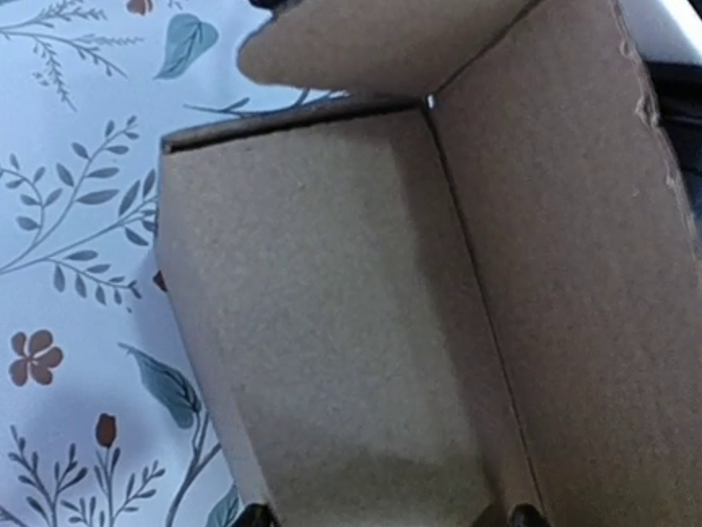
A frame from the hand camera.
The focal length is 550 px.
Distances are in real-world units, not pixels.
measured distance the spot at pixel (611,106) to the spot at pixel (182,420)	6 in.
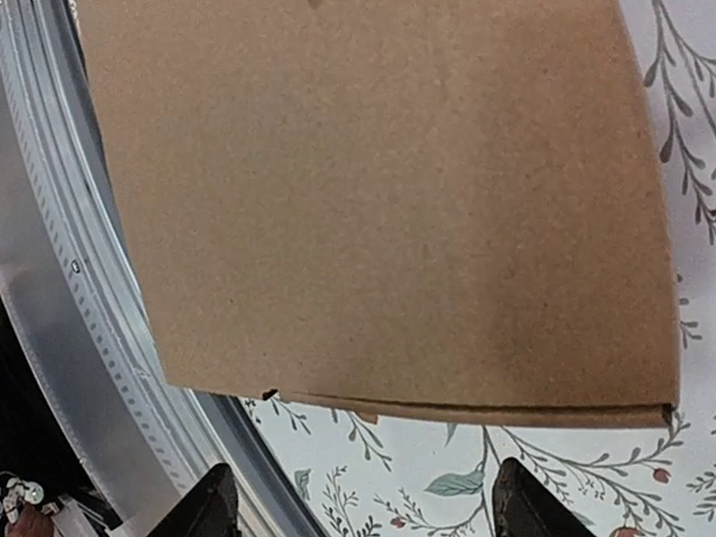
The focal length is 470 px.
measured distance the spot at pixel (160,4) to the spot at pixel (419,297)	4 in.
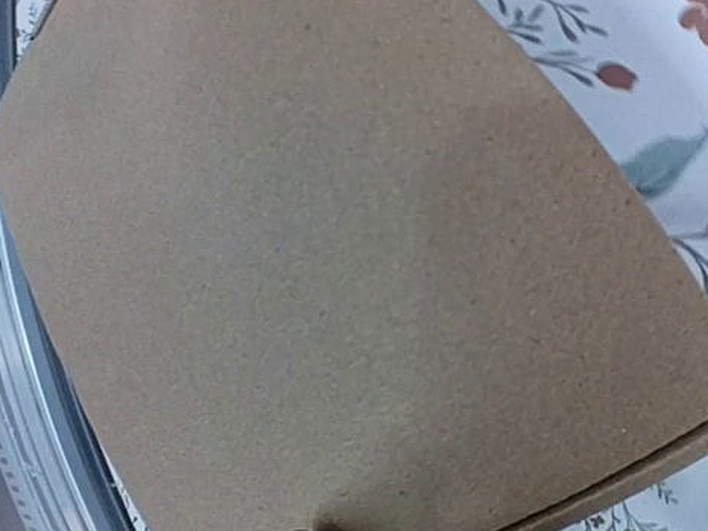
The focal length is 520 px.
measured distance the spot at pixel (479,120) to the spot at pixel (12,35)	12 in.
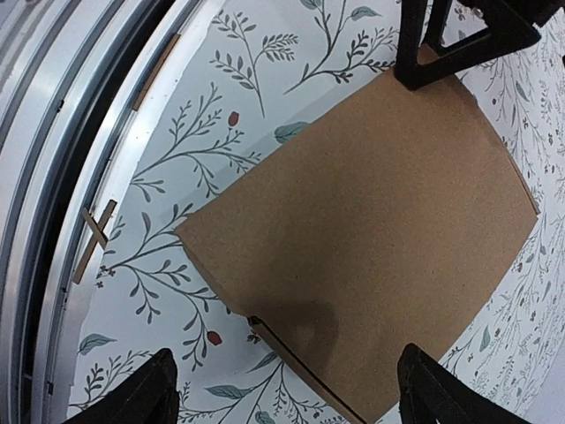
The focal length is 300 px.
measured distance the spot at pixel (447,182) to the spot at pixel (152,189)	6 in.
